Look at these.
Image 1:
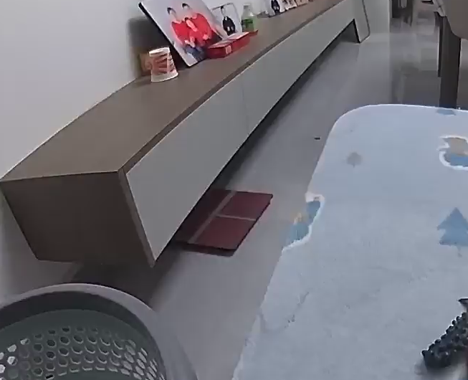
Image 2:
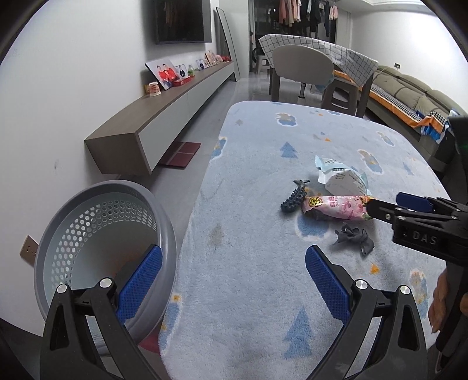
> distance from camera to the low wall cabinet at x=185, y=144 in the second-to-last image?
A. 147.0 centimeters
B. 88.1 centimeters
B
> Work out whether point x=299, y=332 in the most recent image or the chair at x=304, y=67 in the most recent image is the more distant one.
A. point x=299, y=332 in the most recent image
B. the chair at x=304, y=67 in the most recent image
B
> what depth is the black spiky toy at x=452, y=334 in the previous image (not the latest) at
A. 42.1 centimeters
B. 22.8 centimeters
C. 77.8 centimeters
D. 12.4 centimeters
B
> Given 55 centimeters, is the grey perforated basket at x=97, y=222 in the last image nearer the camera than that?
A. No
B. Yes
B
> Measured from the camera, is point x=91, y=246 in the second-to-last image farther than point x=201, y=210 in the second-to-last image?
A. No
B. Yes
A
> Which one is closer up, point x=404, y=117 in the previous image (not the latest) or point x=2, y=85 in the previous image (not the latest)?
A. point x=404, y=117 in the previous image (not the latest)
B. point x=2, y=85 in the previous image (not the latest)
A
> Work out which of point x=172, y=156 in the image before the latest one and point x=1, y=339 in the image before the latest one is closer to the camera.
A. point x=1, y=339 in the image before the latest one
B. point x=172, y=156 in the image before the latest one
A
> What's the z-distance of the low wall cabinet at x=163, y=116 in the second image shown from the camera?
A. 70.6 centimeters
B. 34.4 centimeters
A
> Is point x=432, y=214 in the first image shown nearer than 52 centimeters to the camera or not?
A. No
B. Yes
B
